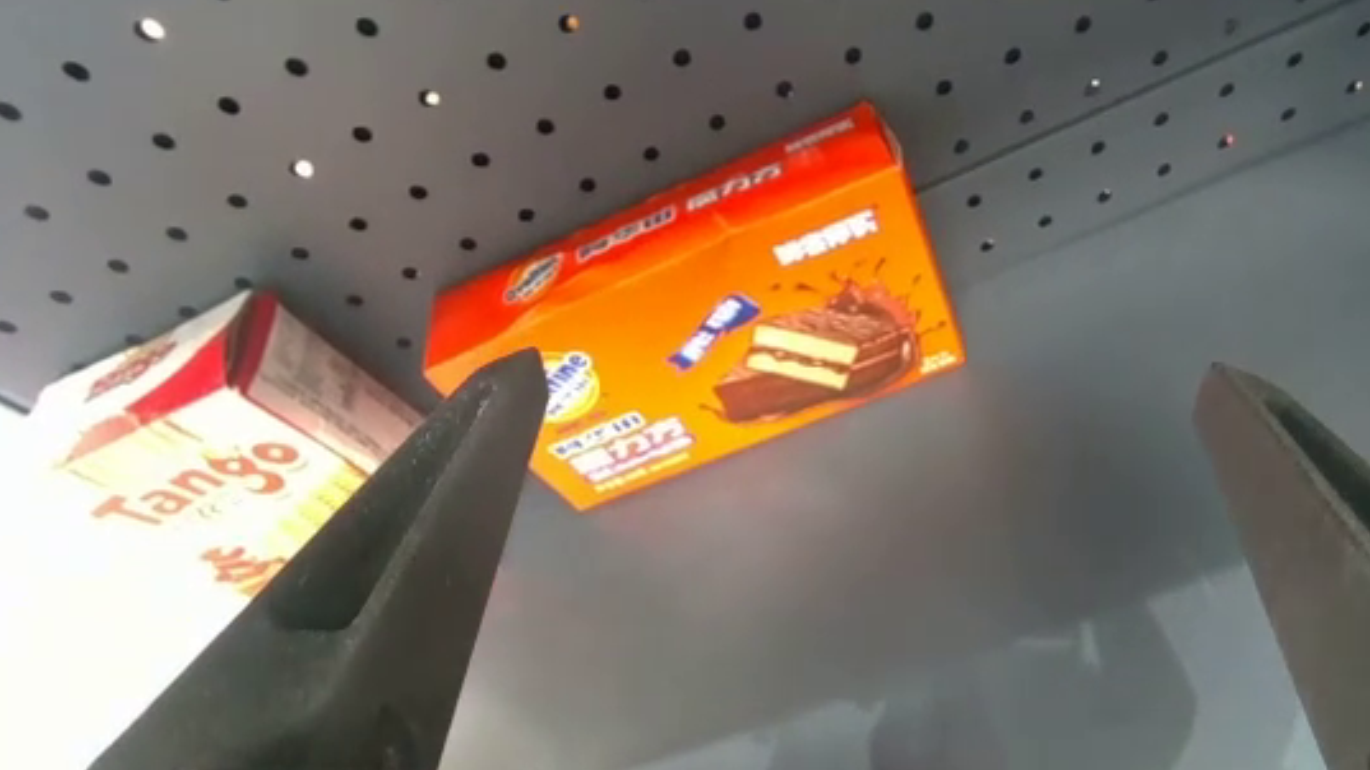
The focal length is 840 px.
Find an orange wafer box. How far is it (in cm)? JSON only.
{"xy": [223, 432], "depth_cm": 27.0}
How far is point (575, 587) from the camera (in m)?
0.339
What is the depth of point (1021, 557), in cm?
28.1
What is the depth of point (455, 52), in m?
0.245
